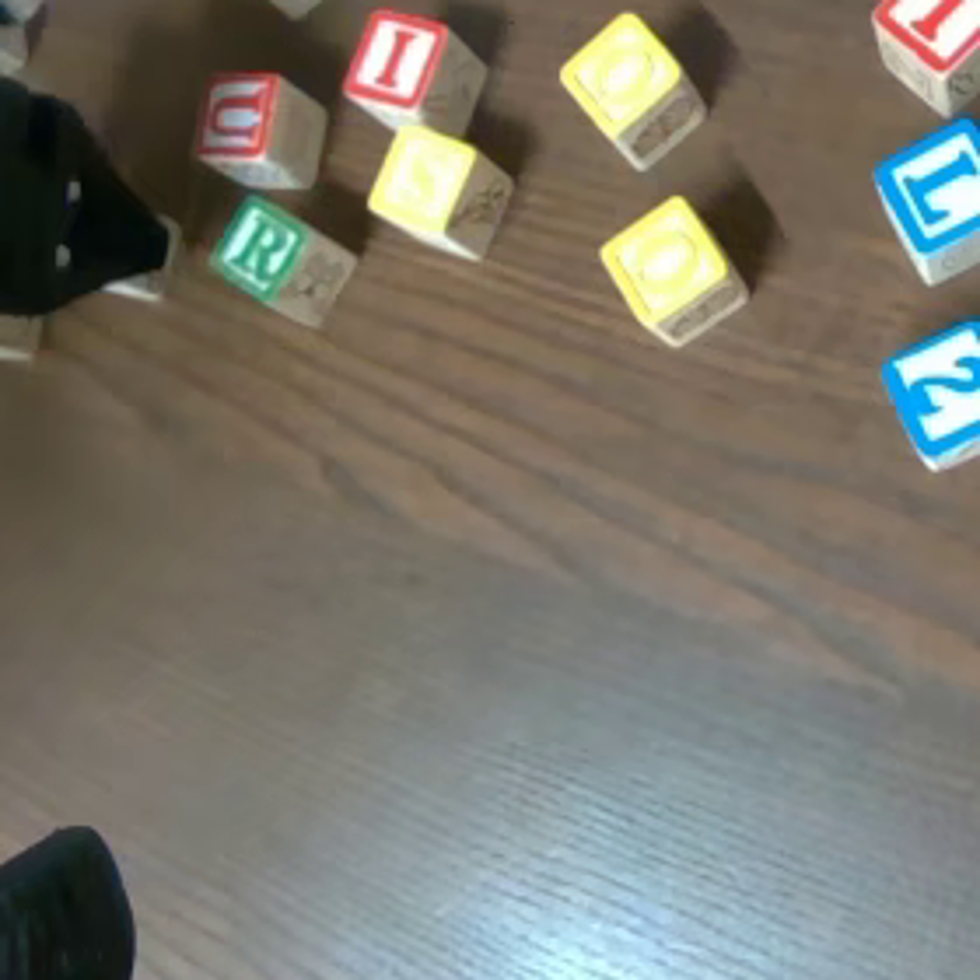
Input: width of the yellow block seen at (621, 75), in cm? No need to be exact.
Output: 3 centimeters
